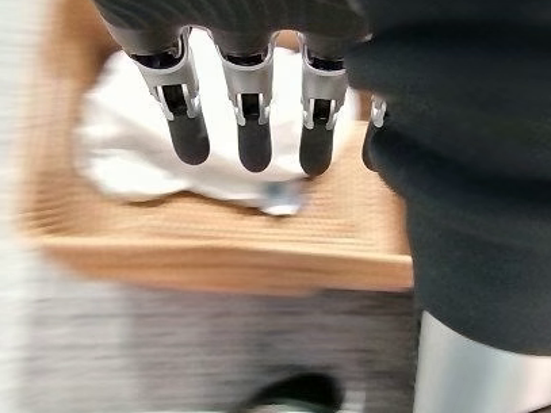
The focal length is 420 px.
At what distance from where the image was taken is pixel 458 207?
0.198 feet

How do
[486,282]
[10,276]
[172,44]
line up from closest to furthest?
1. [486,282]
2. [172,44]
3. [10,276]

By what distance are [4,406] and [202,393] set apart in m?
0.218

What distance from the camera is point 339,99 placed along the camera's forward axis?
0.151m

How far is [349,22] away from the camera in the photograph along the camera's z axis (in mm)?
89

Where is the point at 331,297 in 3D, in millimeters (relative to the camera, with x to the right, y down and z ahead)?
(77, 125, 566)

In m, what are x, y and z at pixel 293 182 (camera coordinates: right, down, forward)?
(0.020, -0.027, 0.473)

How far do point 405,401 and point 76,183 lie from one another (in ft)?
1.554

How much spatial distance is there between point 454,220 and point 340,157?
0.466 meters

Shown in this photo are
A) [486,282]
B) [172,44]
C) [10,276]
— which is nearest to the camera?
[486,282]

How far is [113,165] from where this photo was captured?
45.1 cm

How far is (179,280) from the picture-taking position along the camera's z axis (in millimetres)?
432

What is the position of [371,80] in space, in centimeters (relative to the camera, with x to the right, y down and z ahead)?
(1.4, -1.8, 6.4)

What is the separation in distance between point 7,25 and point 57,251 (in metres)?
0.484

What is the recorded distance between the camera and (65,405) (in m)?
0.462

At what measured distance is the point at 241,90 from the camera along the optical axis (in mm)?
155

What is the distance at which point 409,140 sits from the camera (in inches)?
2.62

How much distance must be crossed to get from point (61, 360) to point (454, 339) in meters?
0.522

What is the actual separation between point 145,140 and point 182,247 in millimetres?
160

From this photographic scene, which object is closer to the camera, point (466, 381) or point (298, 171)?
point (466, 381)

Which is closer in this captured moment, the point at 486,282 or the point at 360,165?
the point at 486,282

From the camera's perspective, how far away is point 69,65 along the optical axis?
16.36 inches

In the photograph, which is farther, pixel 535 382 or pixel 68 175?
pixel 68 175
